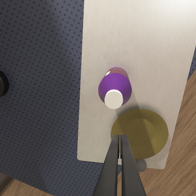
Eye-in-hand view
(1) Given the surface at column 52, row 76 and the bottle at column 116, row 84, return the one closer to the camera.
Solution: It's the bottle at column 116, row 84.
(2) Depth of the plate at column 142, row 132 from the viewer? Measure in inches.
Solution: Roughly 17.6 inches from the viewpoint.
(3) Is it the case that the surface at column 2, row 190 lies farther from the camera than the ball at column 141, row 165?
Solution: yes
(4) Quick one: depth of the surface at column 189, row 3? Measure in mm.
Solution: Roughly 325 millimetres from the viewpoint.
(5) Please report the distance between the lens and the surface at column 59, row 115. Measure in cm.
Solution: Its depth is about 47.7 centimetres.
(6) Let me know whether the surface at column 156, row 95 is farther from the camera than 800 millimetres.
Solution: no
